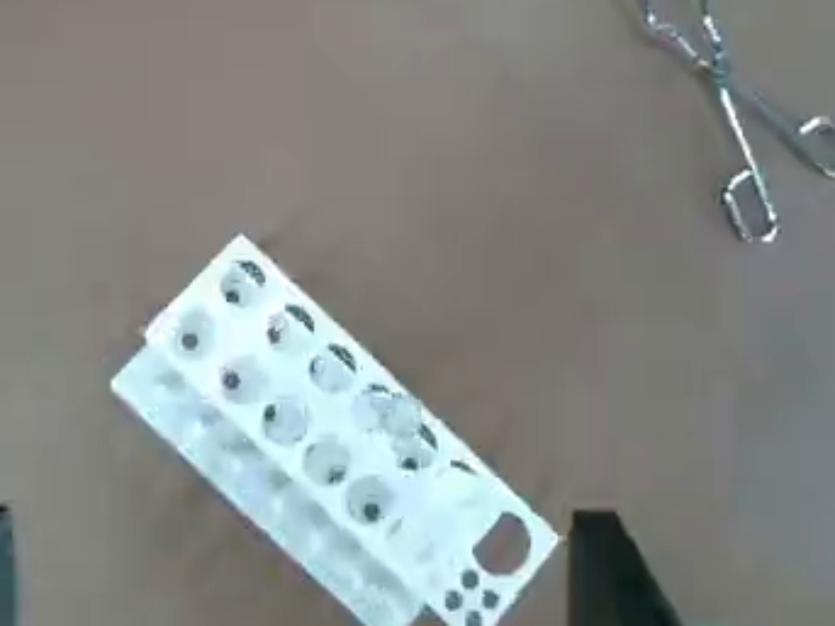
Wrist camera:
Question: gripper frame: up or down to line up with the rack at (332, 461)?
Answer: down

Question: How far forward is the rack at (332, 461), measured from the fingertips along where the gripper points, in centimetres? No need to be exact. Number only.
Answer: 29

